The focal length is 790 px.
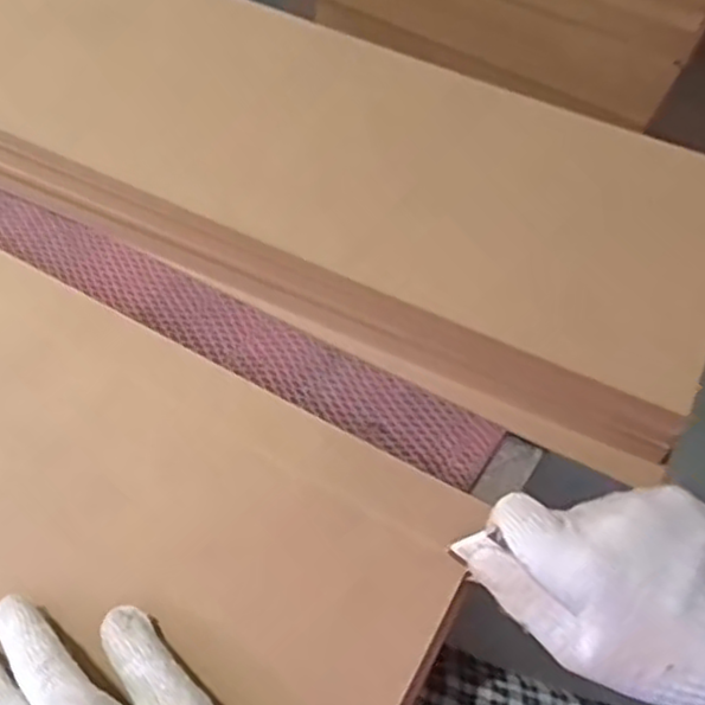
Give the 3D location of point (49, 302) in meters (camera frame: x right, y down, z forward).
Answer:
(-0.185, -0.030, 0.465)

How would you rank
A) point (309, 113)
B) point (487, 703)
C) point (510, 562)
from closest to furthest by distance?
point (510, 562)
point (487, 703)
point (309, 113)

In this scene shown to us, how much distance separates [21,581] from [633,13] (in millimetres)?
991

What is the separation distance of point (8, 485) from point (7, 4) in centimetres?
35.4

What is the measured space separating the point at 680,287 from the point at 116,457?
337 millimetres

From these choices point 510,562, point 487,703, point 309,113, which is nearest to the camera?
point 510,562

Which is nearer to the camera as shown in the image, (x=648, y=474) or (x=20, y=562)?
(x=20, y=562)

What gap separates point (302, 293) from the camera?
49.0 centimetres

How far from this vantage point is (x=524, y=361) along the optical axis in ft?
1.50

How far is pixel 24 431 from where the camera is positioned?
0.42 metres

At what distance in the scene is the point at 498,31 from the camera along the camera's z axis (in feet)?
3.81

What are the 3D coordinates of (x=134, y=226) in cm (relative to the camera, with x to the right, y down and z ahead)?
(-14.2, -8.1, 50.7)

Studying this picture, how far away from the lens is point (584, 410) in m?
0.47

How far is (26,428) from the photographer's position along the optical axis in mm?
422

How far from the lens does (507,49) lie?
3.855 feet

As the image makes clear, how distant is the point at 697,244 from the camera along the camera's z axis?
51.7 cm

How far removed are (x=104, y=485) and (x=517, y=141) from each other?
341 millimetres

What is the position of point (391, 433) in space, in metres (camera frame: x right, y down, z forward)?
(0.021, 0.049, 0.475)

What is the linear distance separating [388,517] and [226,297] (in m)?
0.18

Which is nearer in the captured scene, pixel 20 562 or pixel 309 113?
pixel 20 562

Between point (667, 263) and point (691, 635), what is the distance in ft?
0.77

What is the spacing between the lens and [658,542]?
14.57 inches

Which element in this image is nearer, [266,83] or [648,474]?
[648,474]
